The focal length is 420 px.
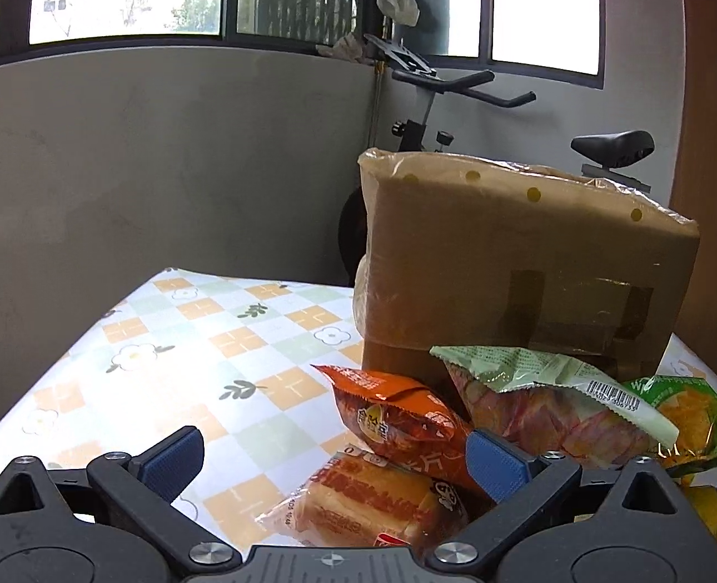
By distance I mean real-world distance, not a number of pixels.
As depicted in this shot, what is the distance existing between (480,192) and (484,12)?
1540 millimetres

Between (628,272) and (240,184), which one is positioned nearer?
(628,272)

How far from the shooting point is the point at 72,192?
841 mm

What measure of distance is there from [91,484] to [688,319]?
832 millimetres

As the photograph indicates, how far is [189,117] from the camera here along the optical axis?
3.379 ft

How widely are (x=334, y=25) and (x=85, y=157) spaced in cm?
119.6

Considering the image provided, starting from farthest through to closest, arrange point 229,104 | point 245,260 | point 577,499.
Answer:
point 245,260 → point 229,104 → point 577,499

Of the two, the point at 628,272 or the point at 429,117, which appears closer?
the point at 628,272

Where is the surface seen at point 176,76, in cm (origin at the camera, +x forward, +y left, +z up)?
(95.2, 49.8, 61.7)

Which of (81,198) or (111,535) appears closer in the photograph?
(111,535)

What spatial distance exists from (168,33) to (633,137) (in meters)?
1.34

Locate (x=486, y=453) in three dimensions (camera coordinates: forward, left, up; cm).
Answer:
(11.4, -4.0, -4.9)

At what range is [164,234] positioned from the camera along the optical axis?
3.568ft

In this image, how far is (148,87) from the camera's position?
905 millimetres

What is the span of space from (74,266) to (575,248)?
1119 mm

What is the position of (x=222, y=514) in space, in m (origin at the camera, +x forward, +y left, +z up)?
(0.237, 0.092, -0.151)

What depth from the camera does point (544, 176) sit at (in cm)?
21.5

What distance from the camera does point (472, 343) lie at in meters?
0.26

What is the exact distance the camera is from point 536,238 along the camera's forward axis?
0.23 m

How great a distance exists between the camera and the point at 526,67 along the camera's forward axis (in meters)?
1.23

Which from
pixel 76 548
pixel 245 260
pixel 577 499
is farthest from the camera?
pixel 245 260

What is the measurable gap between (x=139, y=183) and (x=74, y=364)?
78.3 centimetres

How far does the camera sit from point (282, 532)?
0.23 m
